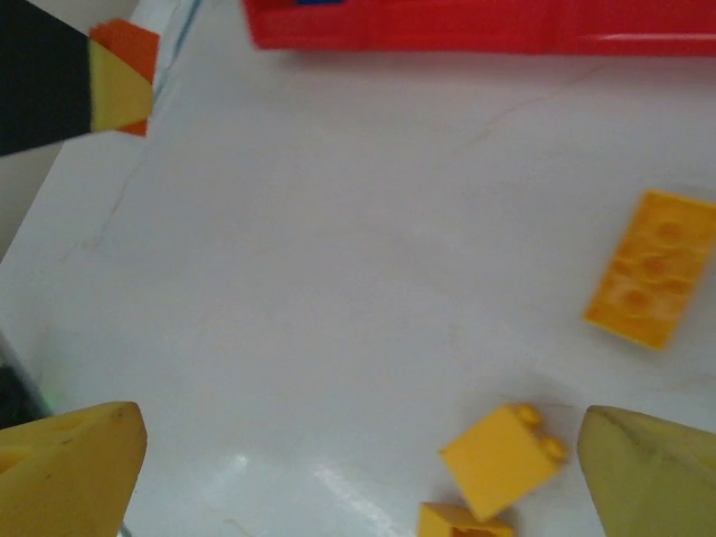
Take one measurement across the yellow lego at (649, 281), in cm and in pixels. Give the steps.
True size ≈ 6.4 cm
Endpoints: (622, 336), (691, 199)
Size in pixels = √((691 - 622)² + (336 - 199)²) = 153 px
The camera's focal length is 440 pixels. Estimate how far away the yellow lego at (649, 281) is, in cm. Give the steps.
Depth = focal length × true size / size in pixels = 440 × 6.4 / 153 = 18.4 cm
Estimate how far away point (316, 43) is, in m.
0.317
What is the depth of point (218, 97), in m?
0.417
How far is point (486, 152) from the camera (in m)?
0.258
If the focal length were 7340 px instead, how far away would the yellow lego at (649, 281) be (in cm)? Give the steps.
Depth = focal length × true size / size in pixels = 7340 × 6.4 / 153 = 307.0 cm
